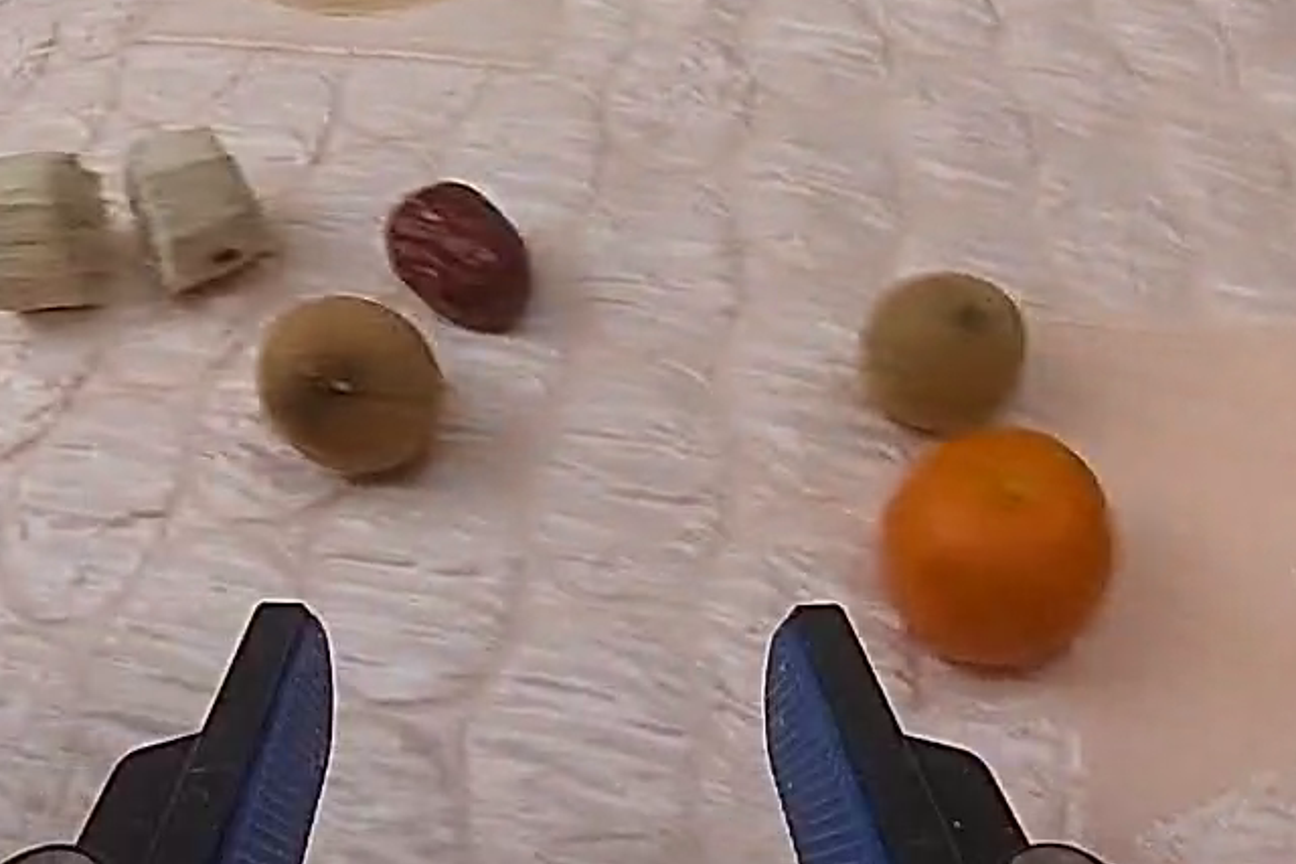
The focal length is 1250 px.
### If image x increased to the left instead, would the x of the orange at (997, 537) minus the x of the brown round fruit at (343, 363) be positive or negative?
Negative.

### If this photo were printed on clear film and viewed from the front, would the orange at (997, 537) be on the left or right of the brown round fruit at (343, 363)?
Right.

